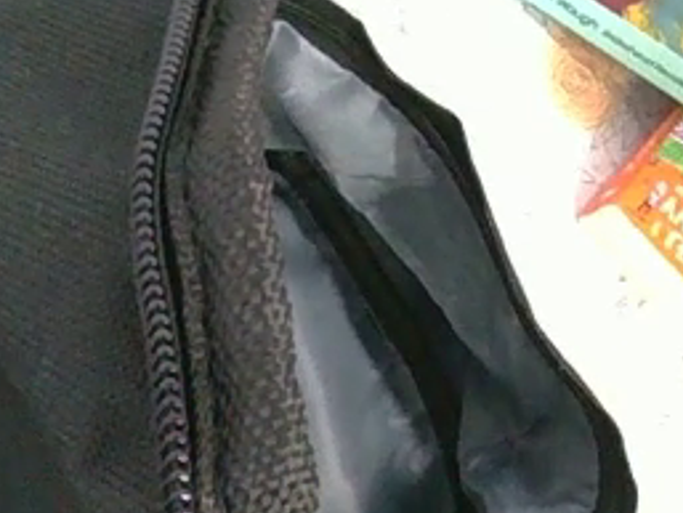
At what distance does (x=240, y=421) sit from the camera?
4.14 inches

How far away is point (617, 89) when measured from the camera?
1.747 feet

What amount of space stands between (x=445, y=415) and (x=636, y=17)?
0.20m

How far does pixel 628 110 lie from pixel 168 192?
447 millimetres

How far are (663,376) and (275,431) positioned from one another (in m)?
0.42

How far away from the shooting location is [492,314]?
0.38 m

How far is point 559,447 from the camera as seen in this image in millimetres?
361

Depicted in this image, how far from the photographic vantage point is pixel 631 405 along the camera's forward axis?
49.1 centimetres

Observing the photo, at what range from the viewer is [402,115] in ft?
1.20

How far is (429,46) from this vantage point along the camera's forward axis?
49.1 cm

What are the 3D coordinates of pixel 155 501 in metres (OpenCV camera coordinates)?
(-0.017, 0.023, 0.103)

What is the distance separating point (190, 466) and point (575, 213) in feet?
1.37

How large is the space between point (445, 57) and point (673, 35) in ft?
0.31

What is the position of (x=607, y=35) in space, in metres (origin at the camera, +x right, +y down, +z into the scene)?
(0.109, -0.090, 0.505)

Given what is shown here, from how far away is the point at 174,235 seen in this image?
10.9 cm

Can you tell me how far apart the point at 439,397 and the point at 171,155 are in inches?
12.10

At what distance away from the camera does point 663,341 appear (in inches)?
19.99

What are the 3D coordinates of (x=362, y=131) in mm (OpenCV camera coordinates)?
(6, -39, 376)
